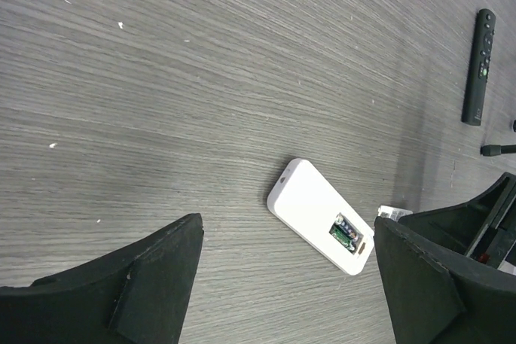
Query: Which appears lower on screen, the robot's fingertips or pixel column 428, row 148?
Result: the robot's fingertips
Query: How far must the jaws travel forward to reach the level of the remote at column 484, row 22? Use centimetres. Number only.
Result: 35.8
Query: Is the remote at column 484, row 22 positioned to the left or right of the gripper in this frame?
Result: right
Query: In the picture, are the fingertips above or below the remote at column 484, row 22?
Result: below
